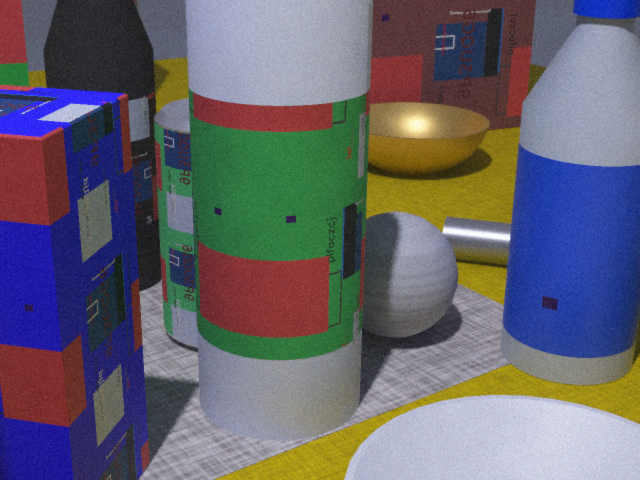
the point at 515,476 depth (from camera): 39 centimetres
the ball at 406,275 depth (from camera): 48 centimetres
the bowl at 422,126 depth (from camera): 85 centimetres
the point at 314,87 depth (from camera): 37 centimetres
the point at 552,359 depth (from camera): 47 centimetres
